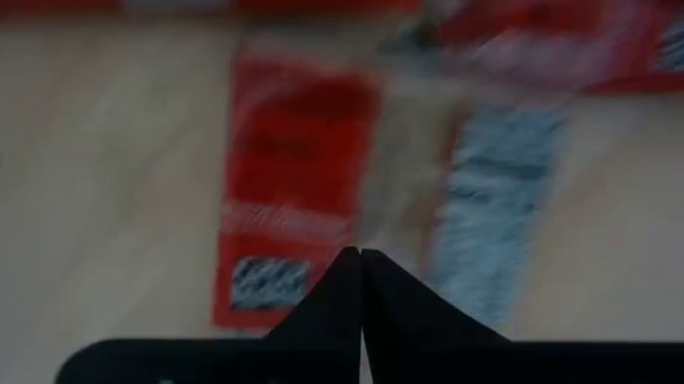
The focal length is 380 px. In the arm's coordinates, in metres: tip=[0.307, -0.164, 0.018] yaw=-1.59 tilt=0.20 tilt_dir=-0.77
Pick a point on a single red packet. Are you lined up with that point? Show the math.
Single red packet: at (291, 208)
Spot straight below the gripper: (344, 235)
Gap right in the image ≈ -0.020 m
Gap up in the image ≈ 0.012 m
Image right, in the arm's axes = (cos(yaw), sin(yaw)) = (cos(-1.59), sin(-1.59)) = (-0.019, -1.000)
Image up, in the arm's axes = (-sin(yaw), cos(yaw)) = (1.000, -0.019)
Move = gap right × image right + gap up × image up = -0.020 × (-0.019, -1.000) + 0.012 × (1.000, -0.019) = (0.012, 0.020) m
New position = tip + move = (0.307, -0.164) + (0.012, 0.020) = (0.319, -0.144) m
Distance to move = √(0.012² + 0.020²) = 0.023 m
Lined up (within 0.02 m)? 0.023 ≥ 0.02, so no
